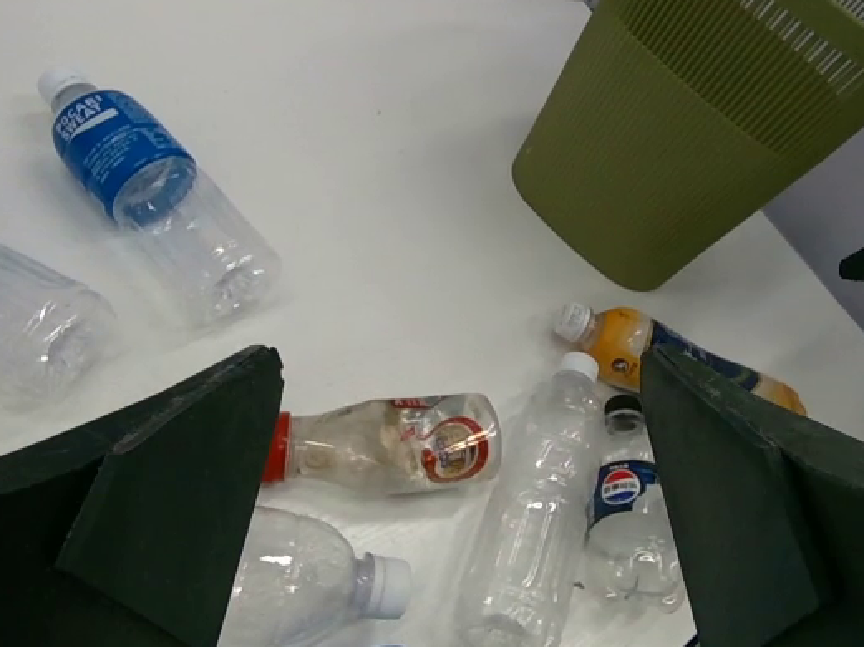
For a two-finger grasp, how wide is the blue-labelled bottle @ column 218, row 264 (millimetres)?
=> 63 millimetres
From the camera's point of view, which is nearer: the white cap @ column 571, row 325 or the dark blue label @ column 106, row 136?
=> the dark blue label
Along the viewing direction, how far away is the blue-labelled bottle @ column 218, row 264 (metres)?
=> 0.413 metres
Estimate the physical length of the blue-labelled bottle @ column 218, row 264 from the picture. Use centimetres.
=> 20.7 centimetres
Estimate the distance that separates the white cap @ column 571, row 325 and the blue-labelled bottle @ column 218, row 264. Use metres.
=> 0.266 metres
